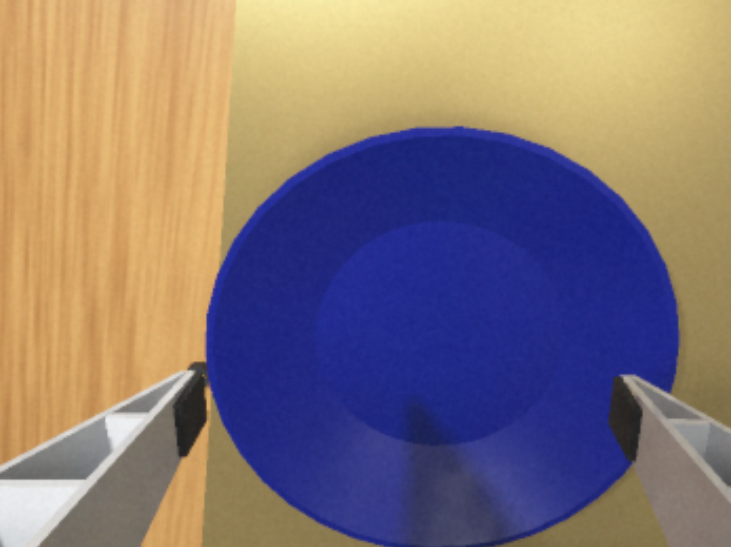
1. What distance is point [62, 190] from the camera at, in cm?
26.4 cm.
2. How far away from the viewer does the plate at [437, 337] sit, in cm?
The depth is 26.7 cm.
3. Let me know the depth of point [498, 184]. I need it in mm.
Roughly 234 mm from the viewpoint.
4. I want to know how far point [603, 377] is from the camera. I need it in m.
Estimated at 0.259 m.
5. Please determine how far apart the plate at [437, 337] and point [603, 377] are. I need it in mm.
About 68 mm.
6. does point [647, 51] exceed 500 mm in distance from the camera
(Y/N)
N.
